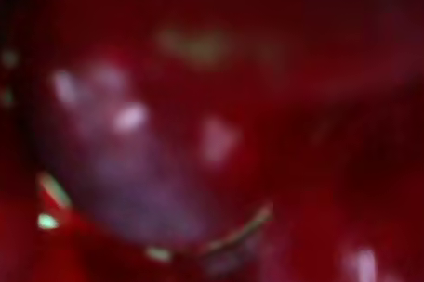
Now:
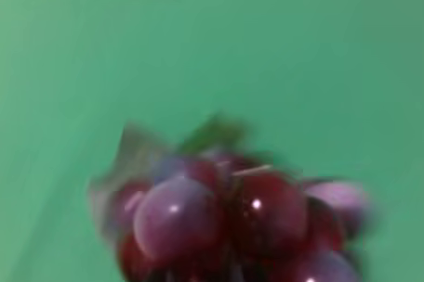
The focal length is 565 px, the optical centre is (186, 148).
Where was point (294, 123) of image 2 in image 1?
out of view
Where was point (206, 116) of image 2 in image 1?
out of view
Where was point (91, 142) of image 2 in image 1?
out of view
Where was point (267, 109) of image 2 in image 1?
out of view
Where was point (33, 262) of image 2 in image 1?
out of view
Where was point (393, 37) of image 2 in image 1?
out of view
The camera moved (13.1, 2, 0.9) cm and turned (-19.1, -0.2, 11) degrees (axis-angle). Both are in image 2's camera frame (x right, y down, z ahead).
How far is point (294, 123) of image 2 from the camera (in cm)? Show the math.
In image 1: out of view, so can't triangulate
Depth ≈ 29.7 cm
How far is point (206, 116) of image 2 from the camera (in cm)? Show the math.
In image 1: out of view, so can't triangulate
Depth ≈ 29.8 cm
